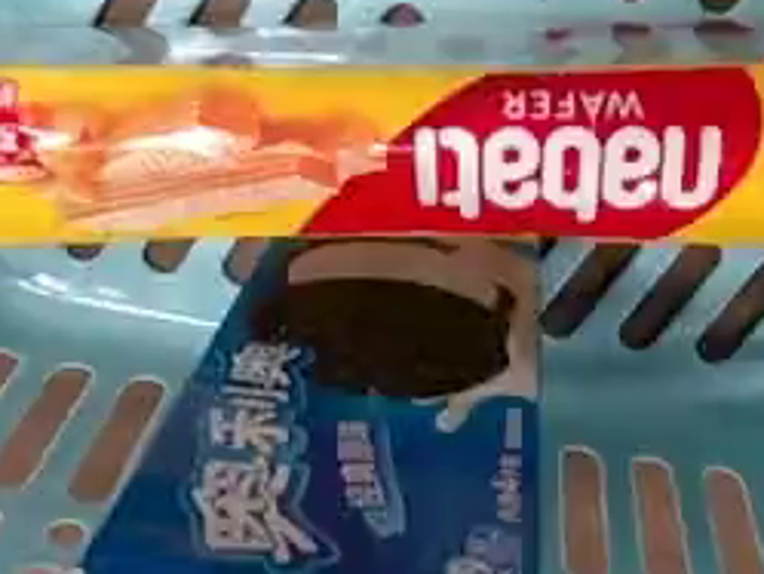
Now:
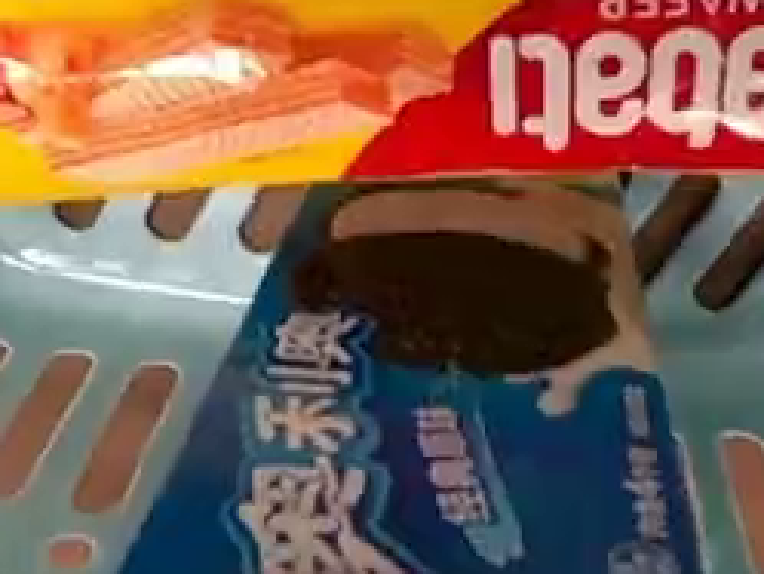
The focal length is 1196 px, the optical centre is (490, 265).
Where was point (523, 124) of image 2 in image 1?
[442, 197]
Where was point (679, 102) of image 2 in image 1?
[567, 185]
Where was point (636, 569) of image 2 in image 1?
[489, 543]
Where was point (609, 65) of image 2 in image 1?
[510, 154]
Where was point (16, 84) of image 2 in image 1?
[41, 151]
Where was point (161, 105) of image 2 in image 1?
[153, 172]
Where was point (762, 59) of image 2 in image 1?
[632, 154]
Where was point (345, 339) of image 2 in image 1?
[288, 365]
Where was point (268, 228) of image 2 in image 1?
[244, 266]
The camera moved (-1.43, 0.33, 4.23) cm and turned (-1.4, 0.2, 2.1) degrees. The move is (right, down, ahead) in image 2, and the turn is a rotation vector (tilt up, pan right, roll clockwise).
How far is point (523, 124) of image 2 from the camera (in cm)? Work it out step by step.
Match in image 1: (442, 197)
Lens distortion: small
Without the rotation = (442, 197) rotated by (1.4, -0.2, -2.1) degrees = (435, 170)
Disparity in x = 435 - 523 = -88 px
Pixels from centre = 435 - 490 = -55 px
Depth = (focal length × move right - pixels from centre × move ahead) / disparity = (1196 × (-1.43) - (-55) × 4.23) / (-88) = (-1710.28 - (-232.65)) / (-88) = -1477.63 / (-88) = 16.8 cm
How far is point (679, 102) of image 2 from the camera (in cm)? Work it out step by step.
Match in image 1: (567, 185)
Lens distortion: small
Without the rotation = (567, 185) rotated by (1.4, -0.2, -2.1) degrees = (559, 153)
Disparity in x = 559 - 679 = -120 px
Pixels from centre = 559 - 490 = 69 px
Depth = (focal length × move right - pixels from centre × move ahead) / disparity = (1196 × (-1.43) - 69 × 4.23) / (-120) = (-1710.28 - 291.87) / (-120) = -2002.15 / (-120) = 16.7 cm
